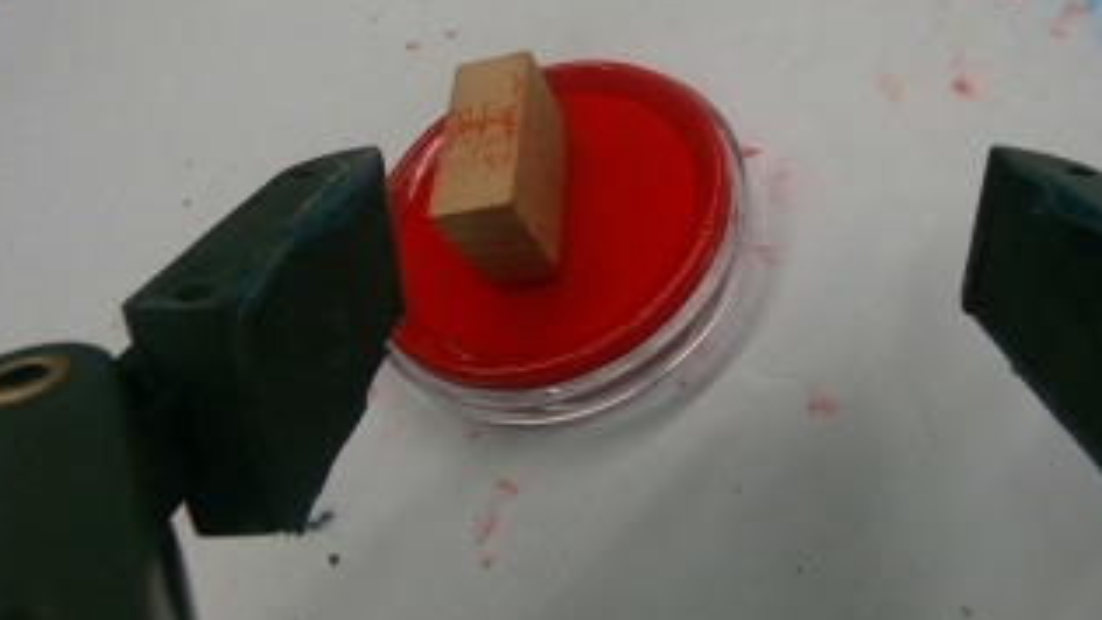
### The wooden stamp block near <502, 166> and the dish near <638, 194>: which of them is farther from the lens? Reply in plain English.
Of the wooden stamp block near <502, 166> and the dish near <638, 194>, the camera is farther from the dish.

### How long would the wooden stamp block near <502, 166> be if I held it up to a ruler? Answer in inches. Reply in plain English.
The estimate for the length of the wooden stamp block near <502, 166> is 1.6 in.

